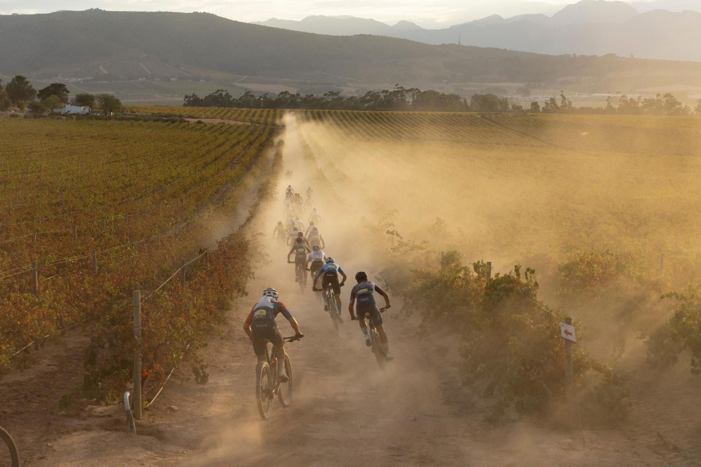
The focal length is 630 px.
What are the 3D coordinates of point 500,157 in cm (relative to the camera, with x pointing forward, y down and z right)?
(7106, -861, 1692)

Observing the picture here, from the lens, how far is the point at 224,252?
20.0 meters

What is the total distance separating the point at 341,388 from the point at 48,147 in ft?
223

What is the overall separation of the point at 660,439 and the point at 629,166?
58444mm

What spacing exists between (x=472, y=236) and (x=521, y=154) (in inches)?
2094

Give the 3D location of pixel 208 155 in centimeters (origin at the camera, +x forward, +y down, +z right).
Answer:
(6894, -850, -1555)

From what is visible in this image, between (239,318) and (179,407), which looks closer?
(179,407)

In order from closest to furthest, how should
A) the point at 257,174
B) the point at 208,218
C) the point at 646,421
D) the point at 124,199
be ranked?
1. the point at 646,421
2. the point at 208,218
3. the point at 124,199
4. the point at 257,174

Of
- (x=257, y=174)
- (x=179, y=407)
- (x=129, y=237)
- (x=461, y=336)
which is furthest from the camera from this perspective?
(x=257, y=174)

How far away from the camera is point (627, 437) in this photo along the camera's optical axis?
882 centimetres

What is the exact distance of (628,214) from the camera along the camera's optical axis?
30.4 m

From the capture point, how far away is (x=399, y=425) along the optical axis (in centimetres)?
1007

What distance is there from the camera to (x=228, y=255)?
19750mm

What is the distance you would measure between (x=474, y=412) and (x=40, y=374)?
7929mm

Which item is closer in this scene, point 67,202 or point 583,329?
point 583,329

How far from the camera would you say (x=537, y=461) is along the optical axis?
821 centimetres

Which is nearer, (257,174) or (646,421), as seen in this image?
(646,421)

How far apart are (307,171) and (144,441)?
5167cm

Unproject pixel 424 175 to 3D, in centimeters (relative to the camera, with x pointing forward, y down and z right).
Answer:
(5644, -524, 662)

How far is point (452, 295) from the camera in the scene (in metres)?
14.8

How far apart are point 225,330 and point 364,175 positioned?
138ft

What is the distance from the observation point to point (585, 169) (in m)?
57.7

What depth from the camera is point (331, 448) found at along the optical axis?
914cm
